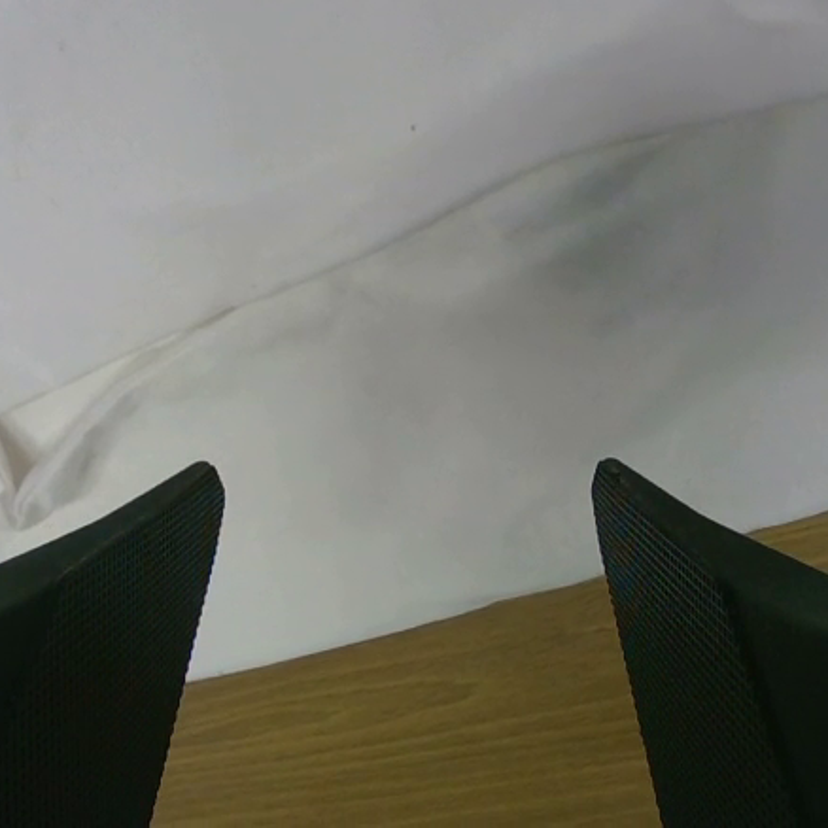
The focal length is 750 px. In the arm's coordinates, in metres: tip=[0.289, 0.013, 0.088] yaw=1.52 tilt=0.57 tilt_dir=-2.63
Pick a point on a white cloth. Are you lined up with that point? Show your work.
White cloth: at (159, 129)
Spot straight below the gripper: (495, 351)
Offset right in the picture ≈ -0.102 m
Offset up in the picture ≈ 0.061 m
Picture right, in the arm's axes = (cos(yaw), sin(yaw)) = (cos(1.52), sin(1.52)) = (0.051, 0.999)
Picture up, in the arm's axes = (-sin(yaw), cos(yaw)) = (-0.999, 0.051)
Move = offset right × picture right + offset up × picture up = -0.102 × (0.051, 0.999) + 0.061 × (-0.999, 0.051) = (-0.066, -0.099) m
Goal = tip + move = (0.289, 0.013) + (-0.066, -0.099) = (0.223, -0.086) m
Length of the move = √((-0.066)² + (-0.099)²) = 0.119 m
Lined up (within 0.02 m)? 0.119 ≥ 0.02, so no
